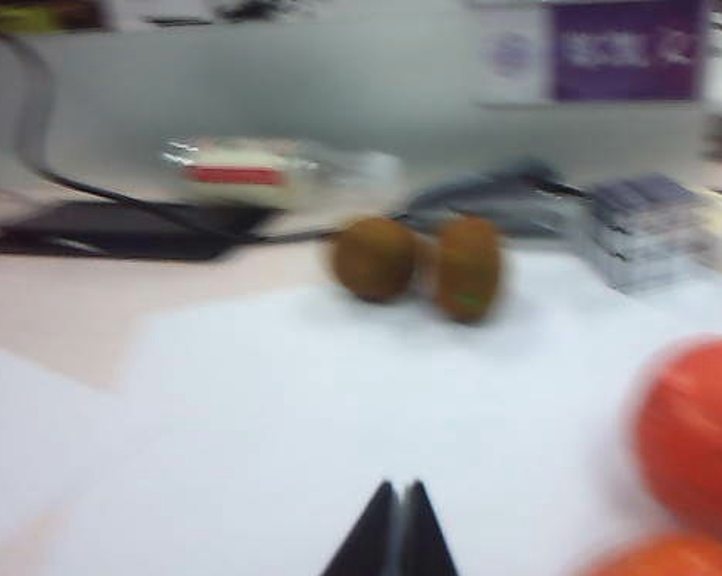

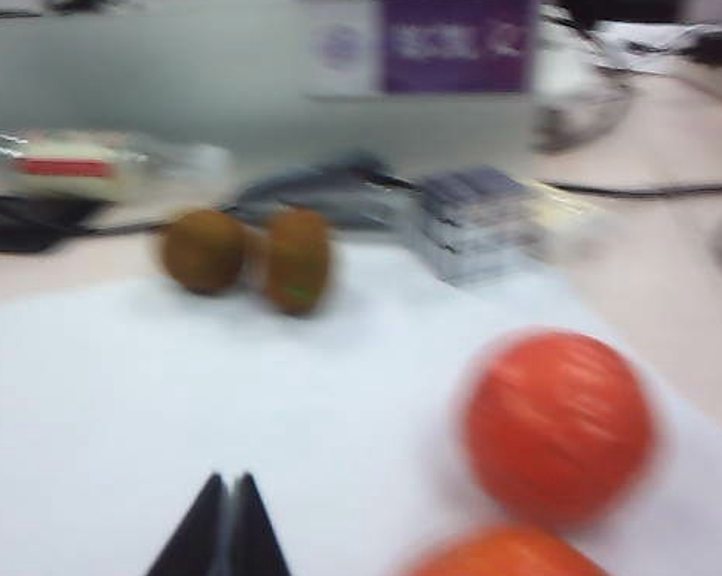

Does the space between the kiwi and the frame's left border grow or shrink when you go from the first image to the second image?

shrink

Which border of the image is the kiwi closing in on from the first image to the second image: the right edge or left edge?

left edge

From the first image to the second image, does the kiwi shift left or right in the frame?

left

